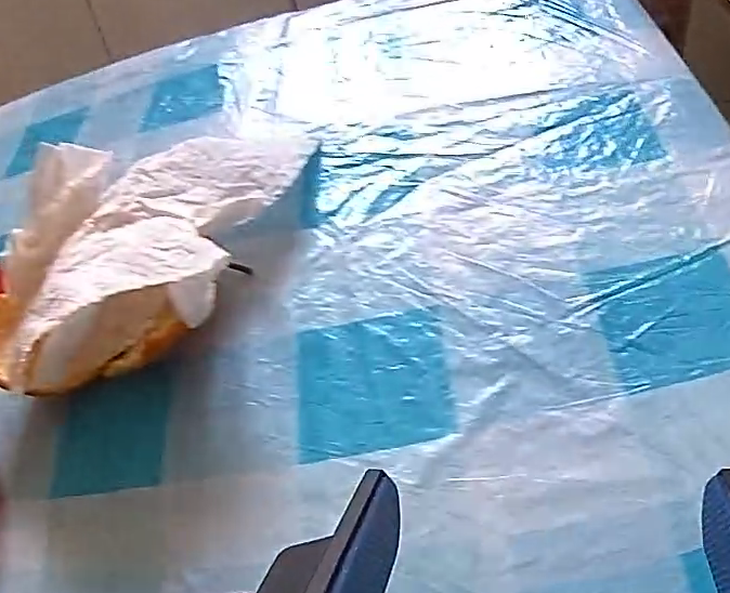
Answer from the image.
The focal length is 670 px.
- Compute the depth of the spot at pixel (23, 342) in camera coordinates. Give it in cm.
- Approx. 22.5 centimeters
- Compute the depth of the spot at pixel (411, 152) in camera coordinates. Give it in cm.
- Approx. 31.2 centimeters
- Compute the depth of the spot at pixel (456, 393) in camera coordinates. Give it in cm.
- Approx. 22.3 centimeters
- Compute the depth of the spot at pixel (421, 402) in camera coordinates. Give it in cm.
- Approx. 22.4 centimeters
- Compute the depth of the spot at pixel (609, 514) in camera coordinates. Give it in cm.
- Approx. 18.0 centimeters
